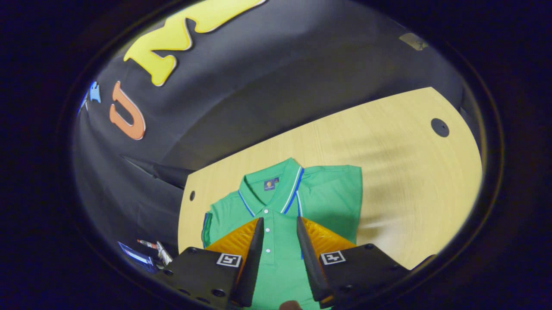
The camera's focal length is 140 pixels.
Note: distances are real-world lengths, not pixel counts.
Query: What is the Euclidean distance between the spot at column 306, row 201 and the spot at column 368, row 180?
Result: About 118 mm.
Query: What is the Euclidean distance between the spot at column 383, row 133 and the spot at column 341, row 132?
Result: About 93 mm.
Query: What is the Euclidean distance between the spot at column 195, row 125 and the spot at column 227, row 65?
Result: About 225 mm.
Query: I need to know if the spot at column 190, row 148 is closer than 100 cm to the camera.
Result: Yes.
